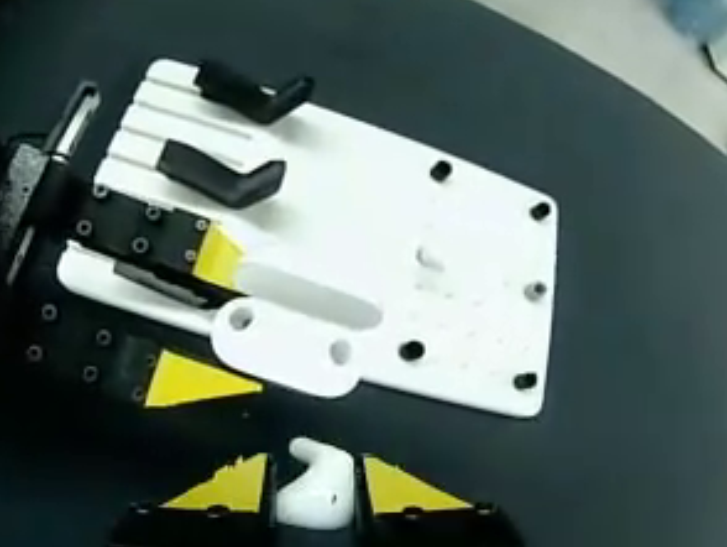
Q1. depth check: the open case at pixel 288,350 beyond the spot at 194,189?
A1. no

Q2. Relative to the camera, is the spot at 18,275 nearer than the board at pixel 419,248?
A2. yes

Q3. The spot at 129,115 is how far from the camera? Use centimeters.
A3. 28.3 centimeters from the camera.

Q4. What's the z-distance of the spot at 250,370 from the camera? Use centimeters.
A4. I'd say 15.9 centimeters.

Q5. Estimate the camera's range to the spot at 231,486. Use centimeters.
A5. 8.8 centimeters or so.

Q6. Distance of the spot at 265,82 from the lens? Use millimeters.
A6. The spot at 265,82 sits about 328 millimeters away.

